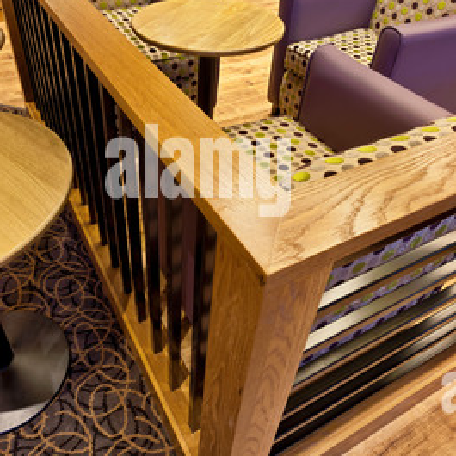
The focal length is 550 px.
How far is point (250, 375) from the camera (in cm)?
153.7
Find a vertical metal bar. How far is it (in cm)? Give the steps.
Location: (200, 314)
Endpoints: (193, 431), (202, 214)
Span in pixels = sqrt((202 - 193)^2 + (431 - 214)^2) = 217 px
Real span ≈ 66.9 cm
Depth = focal length * real span / span in pixels = 550 * 66.9 / 217 = 169.6 cm
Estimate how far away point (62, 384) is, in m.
2.67
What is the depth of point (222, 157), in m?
1.53
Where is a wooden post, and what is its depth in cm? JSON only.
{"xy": [248, 377], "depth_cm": 153.5}
